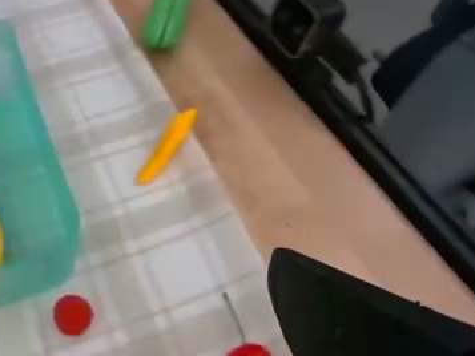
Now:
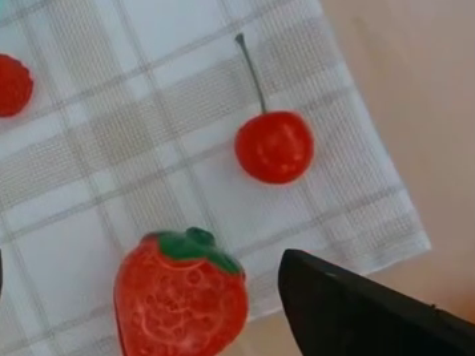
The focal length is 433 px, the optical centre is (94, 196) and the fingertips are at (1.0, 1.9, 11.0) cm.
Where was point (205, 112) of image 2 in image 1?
[204, 342]
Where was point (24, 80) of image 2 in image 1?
[89, 313]
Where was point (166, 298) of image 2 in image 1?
out of view
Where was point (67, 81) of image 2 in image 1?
[114, 315]
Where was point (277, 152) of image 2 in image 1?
out of view
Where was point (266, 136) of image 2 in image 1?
out of view
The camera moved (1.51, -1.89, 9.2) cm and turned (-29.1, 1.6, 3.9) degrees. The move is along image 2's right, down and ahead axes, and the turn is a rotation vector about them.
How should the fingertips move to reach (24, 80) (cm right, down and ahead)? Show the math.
In image 1: (89, 313)
Lens distortion: small
Without the rotation = (89, 313) rotated by (29.1, -1.6, -3.9) degrees = (77, 89)
Disparity in x = 77 - 24 = 53 px
Pixels from centre = 77 - 94 = -17 px
Depth = (focal length * move right - pixels from centre * move ahead) / disparity = (433 * 1.51 - (-17) * 9.2) / 53 = (653.83 - (-156.4)) / 53 = 810.23 / 53 = 15.3 cm
Right of the camera = (x - centre x) * depth / focal length = (24 - 94) * 15.3 / 433 = -2.5 cm
Down from the camera = (y - centre y) * depth / focal length = (80 - 196) * 15.3 / 433 = -4.1 cm
Offset = (right, down, depth) - fingertips = (-2.5, -4.1, 15.3) - (1.0, 1.9, 11.0) = (-3.5, -6.0, 4.3) cm
Between the fingers? no
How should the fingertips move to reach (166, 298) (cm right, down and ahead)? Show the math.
In image 1: out of view, so can't triangulate
Estimated depth: about 12.3 cm
Right of the camera = (x - centre x) * depth / focal length = (166 - 94) * 12.3 / 433 = 2.0 cm
Down from the camera = (y - centre y) * depth / focal length = (298 - 196) * 12.3 / 433 = 2.9 cm
Offset = (right, down, depth) - fingertips = (2.0, 2.9, 12.3) - (1.0, 1.9, 11.0) = (1.0, 1.0, 1.3) cm
Between the fingers? maybe
